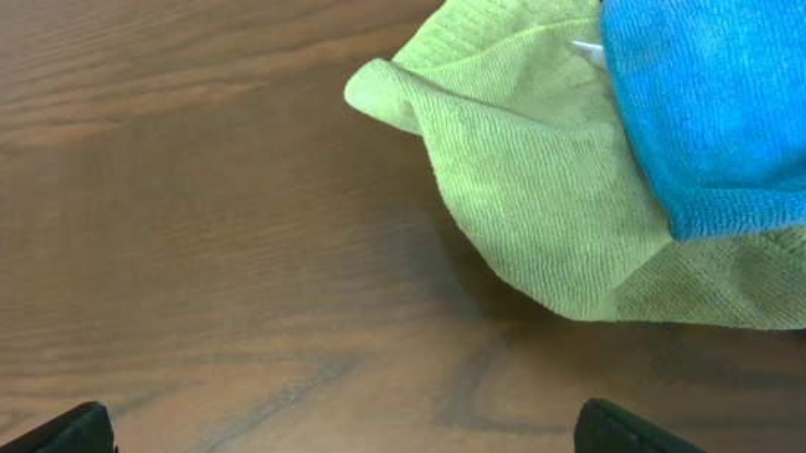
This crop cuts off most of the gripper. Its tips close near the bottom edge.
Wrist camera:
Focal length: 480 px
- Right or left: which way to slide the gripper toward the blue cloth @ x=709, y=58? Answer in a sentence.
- Relative to the gripper, the blue cloth @ x=709, y=58 is on the right.
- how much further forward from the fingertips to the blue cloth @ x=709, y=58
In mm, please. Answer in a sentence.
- Depth-wise, along the approach, the blue cloth @ x=709, y=58 lies in front of the fingers by 141 millimetres.
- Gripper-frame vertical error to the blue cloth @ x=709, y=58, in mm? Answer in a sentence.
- Aligning the fingers with the blue cloth @ x=709, y=58, as seen in the wrist camera, takes a vertical move of 67 millimetres up.
